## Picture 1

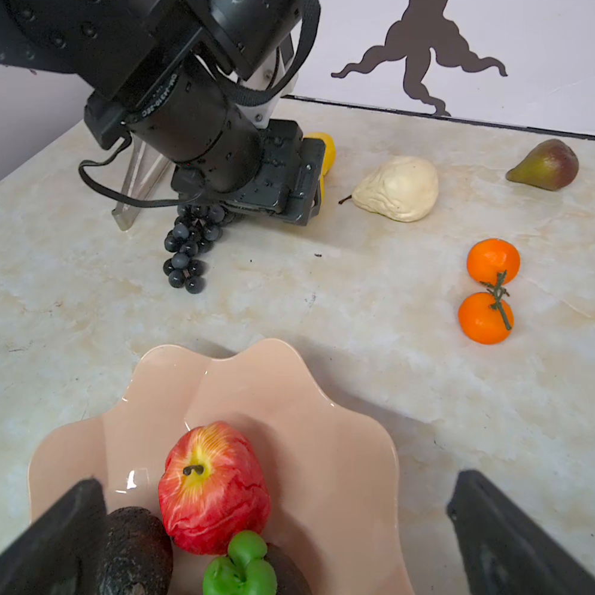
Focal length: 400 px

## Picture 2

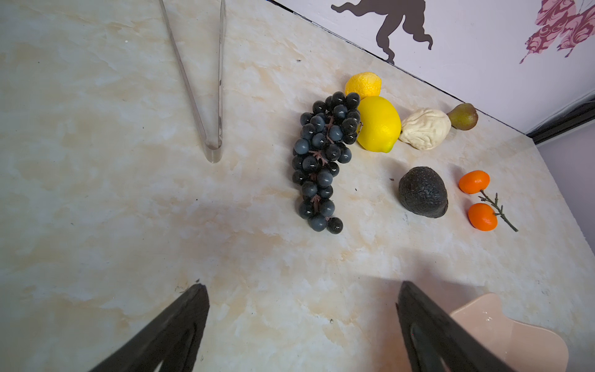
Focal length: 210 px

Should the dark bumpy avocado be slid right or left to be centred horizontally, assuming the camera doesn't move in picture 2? left
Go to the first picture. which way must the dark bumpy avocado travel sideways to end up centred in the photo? right
